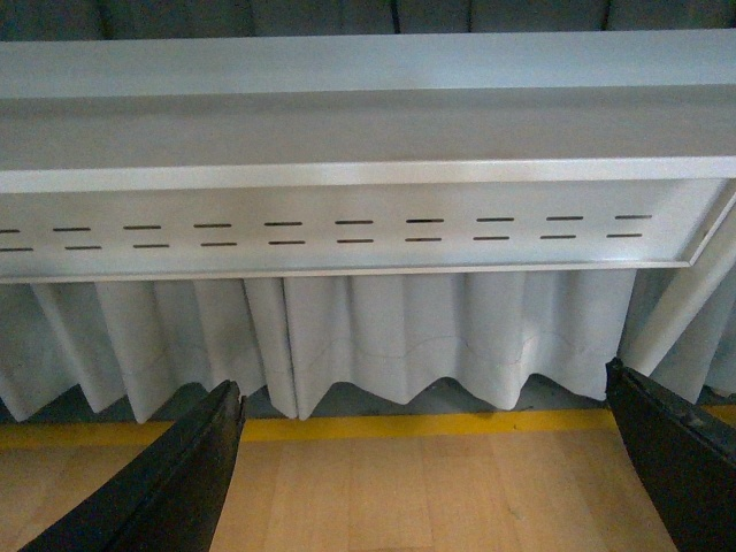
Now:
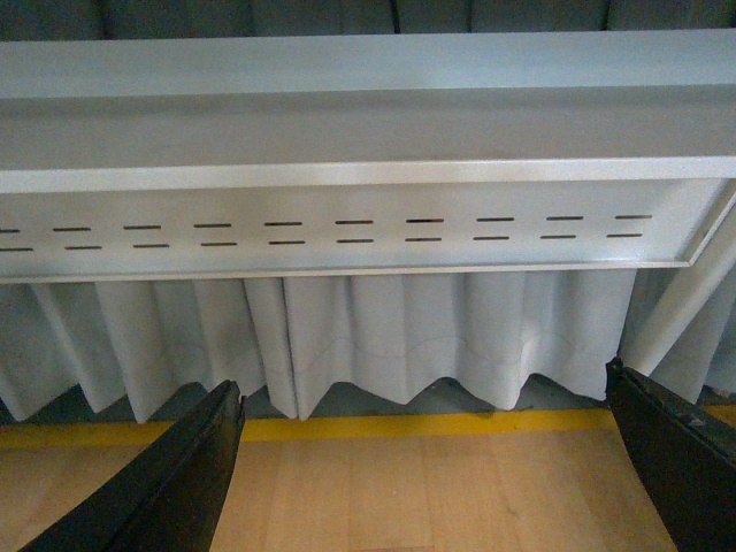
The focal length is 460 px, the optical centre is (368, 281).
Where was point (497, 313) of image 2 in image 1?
[497, 313]
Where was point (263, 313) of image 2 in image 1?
[264, 313]
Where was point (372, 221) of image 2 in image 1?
[372, 221]
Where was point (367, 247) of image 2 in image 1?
[367, 247]
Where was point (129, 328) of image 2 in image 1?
[129, 328]
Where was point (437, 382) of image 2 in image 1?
[437, 382]
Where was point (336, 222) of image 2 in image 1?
[336, 222]
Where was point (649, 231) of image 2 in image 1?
[649, 231]
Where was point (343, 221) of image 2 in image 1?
[343, 221]
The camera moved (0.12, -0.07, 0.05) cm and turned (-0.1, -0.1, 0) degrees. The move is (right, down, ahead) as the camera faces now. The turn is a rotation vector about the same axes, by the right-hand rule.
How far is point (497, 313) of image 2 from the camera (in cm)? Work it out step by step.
In image 1: (497, 313)
Lens distortion: small
Without the rotation = (497, 313) rotated by (0.1, 0.1, 0) degrees = (498, 312)
Shift in x = 498 - 497 = 1 px, too small to triangulate
Depth by eye ~ 72.0 cm
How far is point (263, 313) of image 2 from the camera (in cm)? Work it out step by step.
In image 1: (264, 313)
Lens distortion: small
Without the rotation = (264, 313) rotated by (0.1, 0.1, 0) degrees = (265, 312)
Shift in x = 265 - 263 = 2 px, too small to triangulate
Depth by eye ~ 66.1 cm
